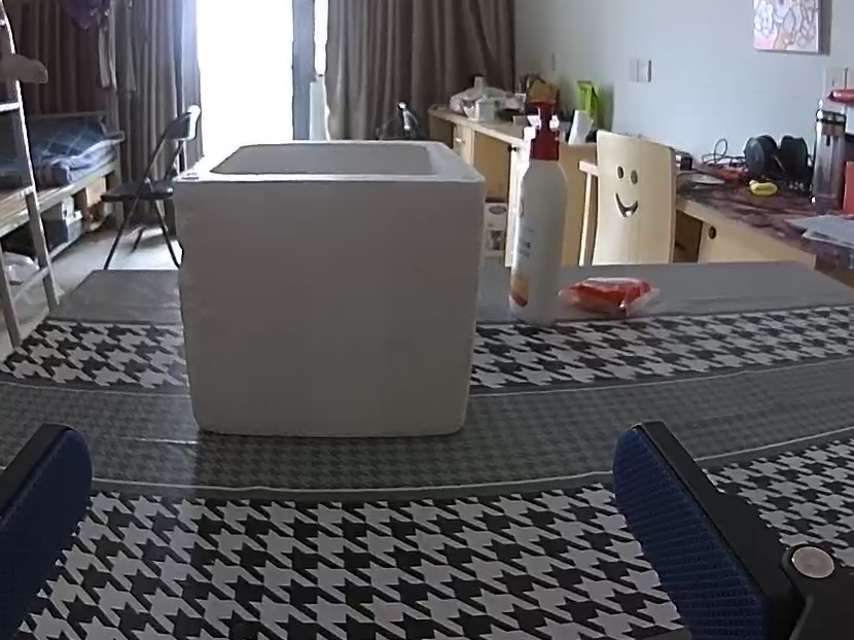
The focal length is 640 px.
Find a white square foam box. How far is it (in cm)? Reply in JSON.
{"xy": [333, 288], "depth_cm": 35.0}
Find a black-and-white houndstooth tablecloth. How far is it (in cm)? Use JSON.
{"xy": [347, 566], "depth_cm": 26.8}
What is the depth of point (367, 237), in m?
0.34
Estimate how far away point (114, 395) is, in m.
0.42
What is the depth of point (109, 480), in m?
0.32
